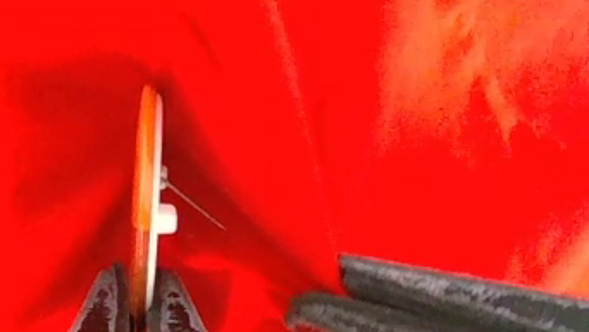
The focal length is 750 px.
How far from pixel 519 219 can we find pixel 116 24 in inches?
4.78

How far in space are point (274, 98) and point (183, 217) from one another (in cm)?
2.9

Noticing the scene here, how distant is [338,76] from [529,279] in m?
0.081

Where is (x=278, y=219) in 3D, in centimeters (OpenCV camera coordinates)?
(-0.4, 1.0, 13.9)

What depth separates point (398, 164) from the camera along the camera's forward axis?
183mm

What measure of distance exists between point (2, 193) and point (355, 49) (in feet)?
0.261

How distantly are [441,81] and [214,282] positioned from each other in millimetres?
77

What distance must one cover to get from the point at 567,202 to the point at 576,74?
0.034 m

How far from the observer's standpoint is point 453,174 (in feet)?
0.641

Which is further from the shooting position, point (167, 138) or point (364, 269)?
point (167, 138)

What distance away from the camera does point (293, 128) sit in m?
0.142

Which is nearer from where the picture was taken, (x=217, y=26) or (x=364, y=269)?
(x=364, y=269)

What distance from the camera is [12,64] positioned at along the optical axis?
127mm

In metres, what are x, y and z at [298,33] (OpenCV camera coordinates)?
(0.000, -0.027, 0.156)

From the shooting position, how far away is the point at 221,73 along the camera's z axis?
0.456 feet

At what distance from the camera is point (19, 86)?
128 millimetres

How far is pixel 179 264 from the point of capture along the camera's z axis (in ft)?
0.475

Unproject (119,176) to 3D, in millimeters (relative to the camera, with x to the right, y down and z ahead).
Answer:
(-34, 2, 142)

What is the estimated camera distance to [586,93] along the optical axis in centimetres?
22.1

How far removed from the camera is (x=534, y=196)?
210 millimetres
